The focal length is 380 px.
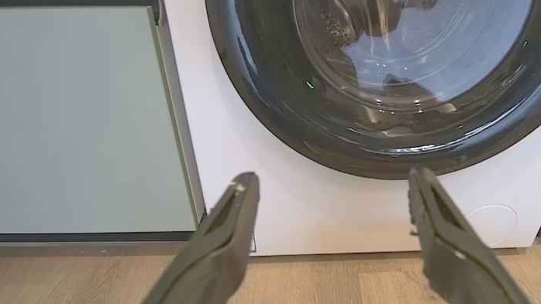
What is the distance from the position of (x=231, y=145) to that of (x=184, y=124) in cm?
7.2

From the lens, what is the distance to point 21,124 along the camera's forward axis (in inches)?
23.81

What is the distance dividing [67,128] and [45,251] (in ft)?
1.192

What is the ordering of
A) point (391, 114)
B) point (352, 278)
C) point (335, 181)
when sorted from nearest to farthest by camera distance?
point (391, 114) < point (335, 181) < point (352, 278)

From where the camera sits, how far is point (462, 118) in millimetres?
496

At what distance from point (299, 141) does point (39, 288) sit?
567 mm

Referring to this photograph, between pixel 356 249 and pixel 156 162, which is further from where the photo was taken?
pixel 356 249

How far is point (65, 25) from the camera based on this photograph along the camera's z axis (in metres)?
0.507

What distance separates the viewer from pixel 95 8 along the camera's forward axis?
0.491m

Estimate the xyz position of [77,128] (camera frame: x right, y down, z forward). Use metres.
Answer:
(-0.271, -0.035, 0.599)

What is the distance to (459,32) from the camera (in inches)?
18.45

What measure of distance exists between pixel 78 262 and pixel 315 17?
2.136 ft

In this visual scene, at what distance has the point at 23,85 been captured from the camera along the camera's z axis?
564mm

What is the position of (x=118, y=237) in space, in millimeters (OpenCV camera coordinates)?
(-269, 155, 757)

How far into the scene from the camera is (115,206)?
689 mm

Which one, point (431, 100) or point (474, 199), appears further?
point (474, 199)

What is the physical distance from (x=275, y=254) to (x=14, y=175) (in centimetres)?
43.5

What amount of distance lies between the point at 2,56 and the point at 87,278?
42.2 cm

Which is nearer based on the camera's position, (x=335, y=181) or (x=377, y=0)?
(x=377, y=0)

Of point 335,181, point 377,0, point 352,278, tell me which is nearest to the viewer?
point 377,0

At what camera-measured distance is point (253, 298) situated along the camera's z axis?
0.685 meters

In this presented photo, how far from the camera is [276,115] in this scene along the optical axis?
517mm

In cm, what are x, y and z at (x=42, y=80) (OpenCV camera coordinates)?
(-29.9, -9.6, 55.8)
